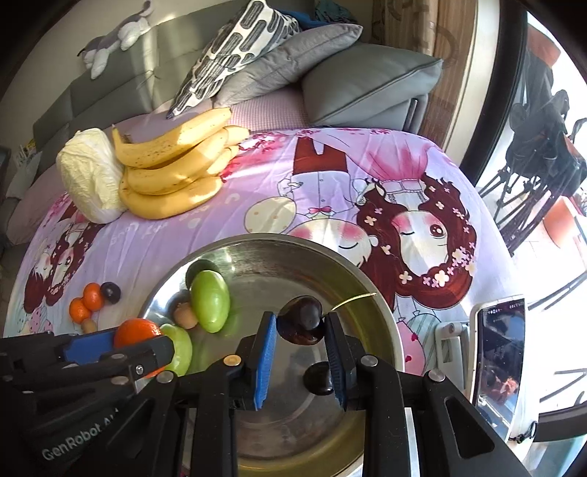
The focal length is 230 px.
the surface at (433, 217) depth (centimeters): 24.2
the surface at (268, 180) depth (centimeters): 30.0
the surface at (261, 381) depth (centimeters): 7.4
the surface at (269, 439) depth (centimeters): 14.3
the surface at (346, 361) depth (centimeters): 7.9
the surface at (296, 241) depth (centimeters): 20.5
